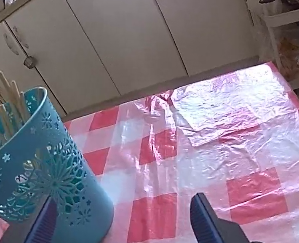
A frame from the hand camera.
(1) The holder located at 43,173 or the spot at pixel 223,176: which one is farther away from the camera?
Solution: spot at pixel 223,176
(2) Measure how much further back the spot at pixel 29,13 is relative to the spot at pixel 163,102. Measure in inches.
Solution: 26.5
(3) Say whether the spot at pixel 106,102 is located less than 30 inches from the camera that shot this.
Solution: Nope.
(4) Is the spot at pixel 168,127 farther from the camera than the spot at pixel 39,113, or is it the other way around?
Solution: spot at pixel 168,127
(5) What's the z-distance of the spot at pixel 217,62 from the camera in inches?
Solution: 46.3
